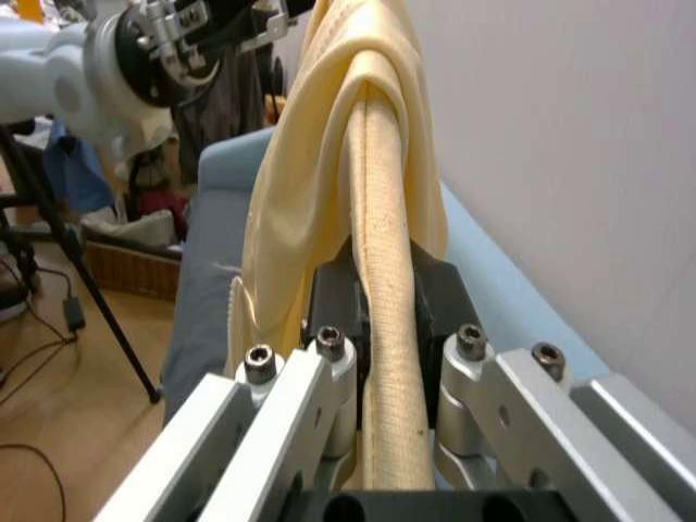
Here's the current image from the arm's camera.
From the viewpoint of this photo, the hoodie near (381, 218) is 115 mm away.
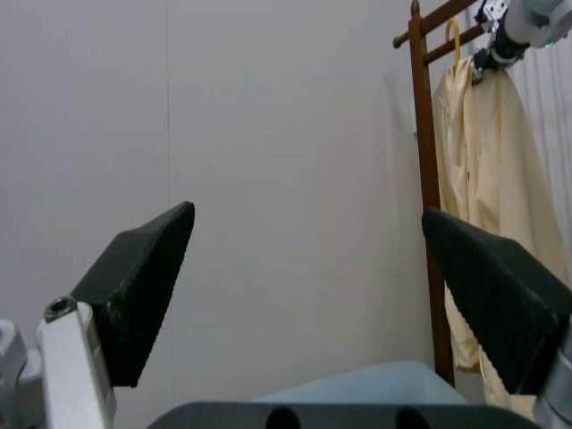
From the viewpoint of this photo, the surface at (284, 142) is 739 mm away.
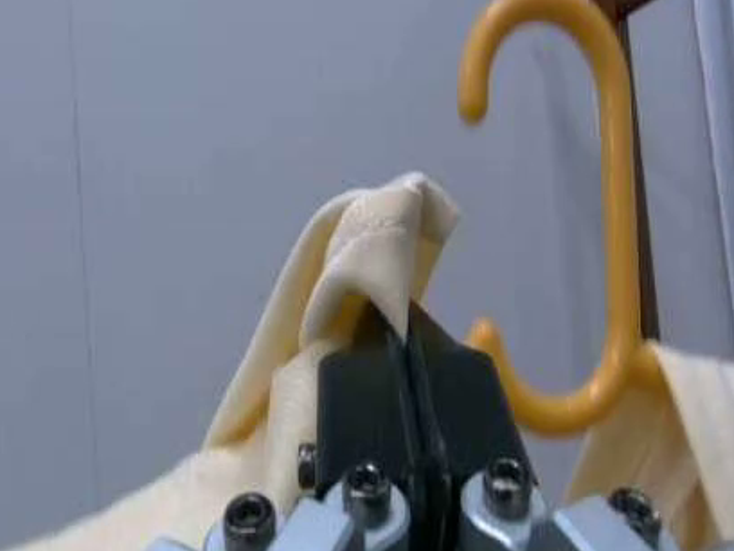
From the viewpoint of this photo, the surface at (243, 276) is 666 mm away.
